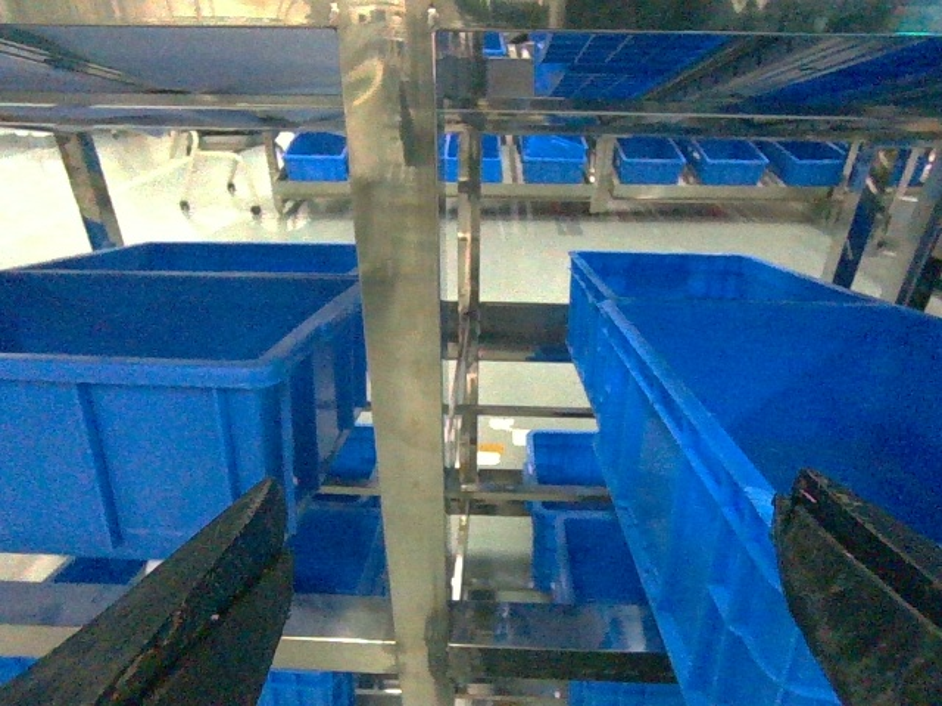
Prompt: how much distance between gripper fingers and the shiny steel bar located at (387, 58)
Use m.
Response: Distance is 0.198 m.

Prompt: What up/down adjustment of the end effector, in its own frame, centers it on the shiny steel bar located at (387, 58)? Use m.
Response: The gripper should go 0.056 m up.

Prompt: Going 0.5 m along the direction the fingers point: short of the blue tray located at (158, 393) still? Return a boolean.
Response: False

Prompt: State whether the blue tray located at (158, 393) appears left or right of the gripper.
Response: Easy: left.

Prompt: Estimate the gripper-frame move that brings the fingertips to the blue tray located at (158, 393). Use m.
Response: Go 0.238 m left, 0.158 m down and 0.276 m forward.

